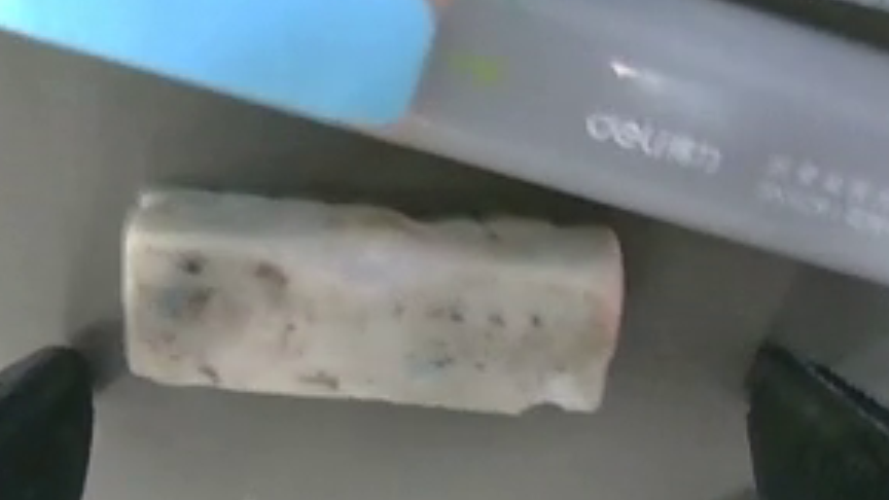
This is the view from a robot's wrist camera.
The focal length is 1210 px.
the tan eraser - width (cm) = 2.2
the tan eraser measured length (cm) = 5.4
the tan eraser observed depth (cm) = 13.4
